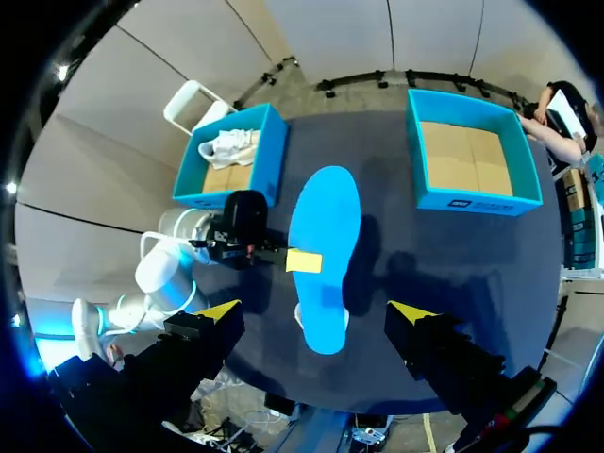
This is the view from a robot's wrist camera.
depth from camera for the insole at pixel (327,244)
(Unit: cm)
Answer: Approximately 23.3 cm
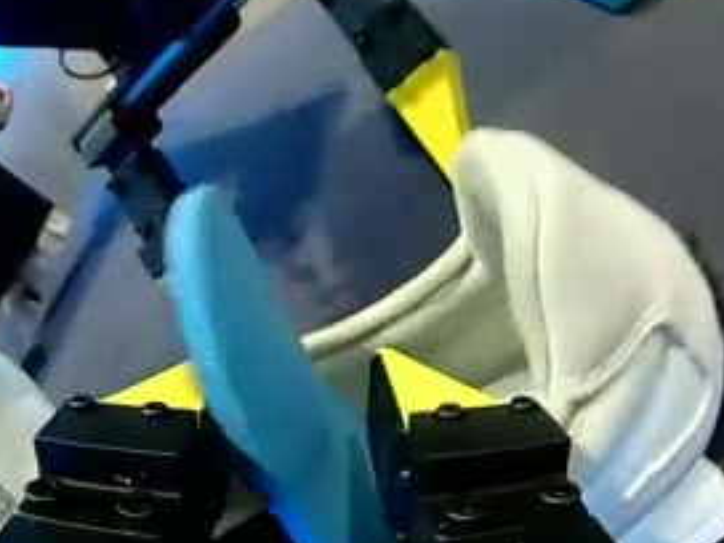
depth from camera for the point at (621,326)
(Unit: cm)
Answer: Approximately 8.6 cm
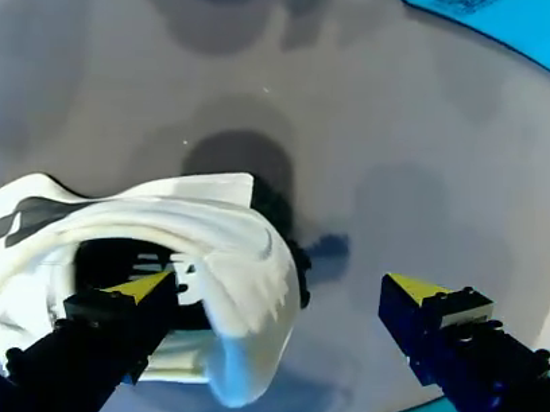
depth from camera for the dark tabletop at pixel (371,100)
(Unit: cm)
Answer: Approximately 17.6 cm
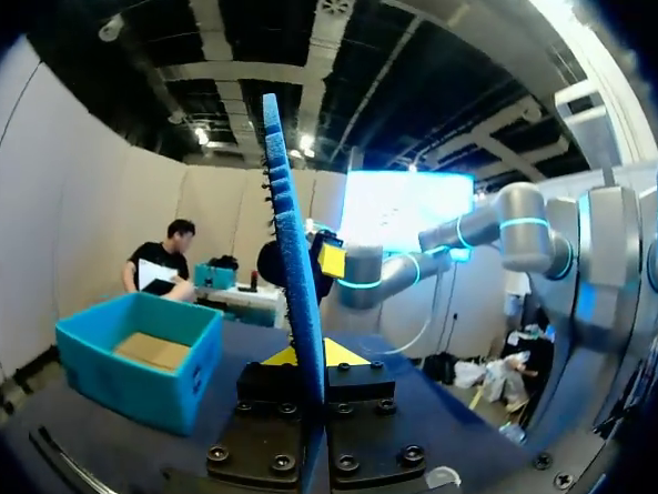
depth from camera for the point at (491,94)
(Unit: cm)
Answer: Approximately 288.7 cm
